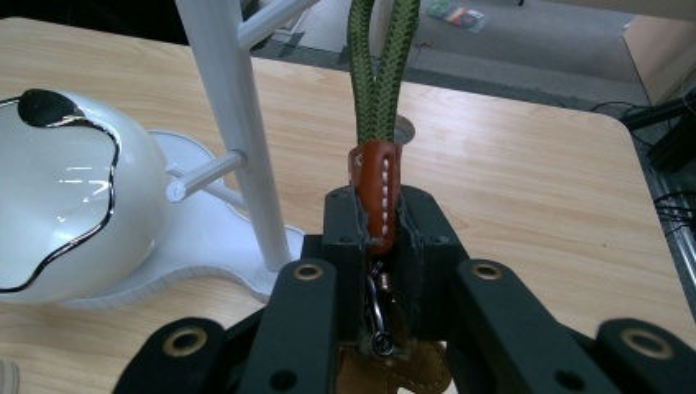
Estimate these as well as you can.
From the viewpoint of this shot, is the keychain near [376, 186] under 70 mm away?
No.
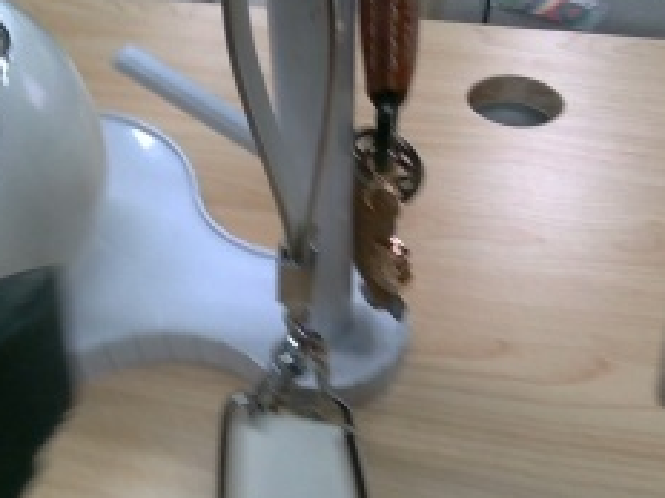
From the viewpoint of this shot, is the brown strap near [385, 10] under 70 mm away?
No.
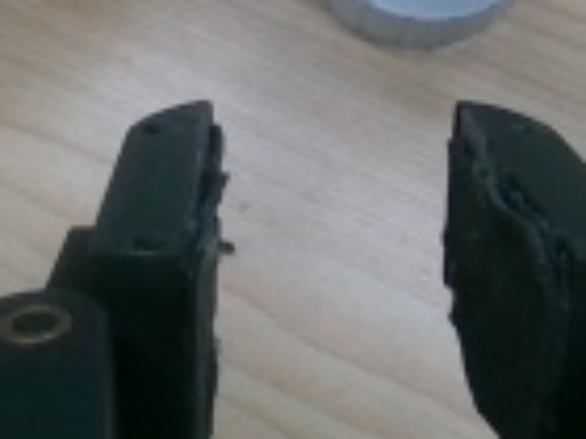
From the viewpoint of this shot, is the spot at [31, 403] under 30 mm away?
No.
